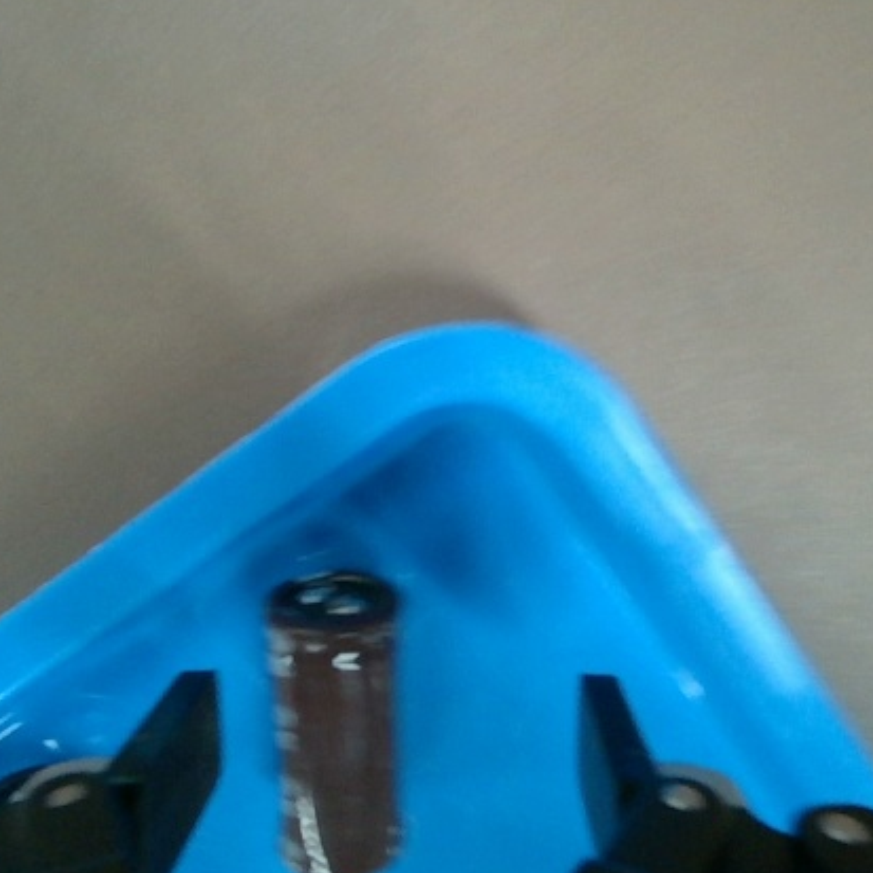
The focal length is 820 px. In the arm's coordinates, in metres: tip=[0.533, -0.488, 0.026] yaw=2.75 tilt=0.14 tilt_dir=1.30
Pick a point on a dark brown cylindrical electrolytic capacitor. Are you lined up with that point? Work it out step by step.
Dark brown cylindrical electrolytic capacitor: pixel (330, 622)
Going straight down, the gripper lands at: (397, 725)
Error right in the picture ≈ -0.012 m
Error up in the picture ≈ 0.024 m
Picture right, in the arm's axes = (cos(yaw), sin(yaw)) = (cos(2.75), sin(2.75)) = (-0.924, 0.382)
Picture up, in the arm's axes = (-sin(yaw), cos(yaw)) = (-0.382, -0.924)
Move = error right · picture right + error up · picture up = -0.012 · (-0.924, 0.382) + 0.024 · (-0.382, -0.924) = (0.002, -0.027) m
Goal = tip + move = (0.533, -0.488) + (0.002, -0.027) = (0.535, -0.515) m
Distance to move = √(0.002² + (-0.027)²) = 0.027 m
Lined up (within 0.02 m)? 0.027 ≥ 0.02, so no
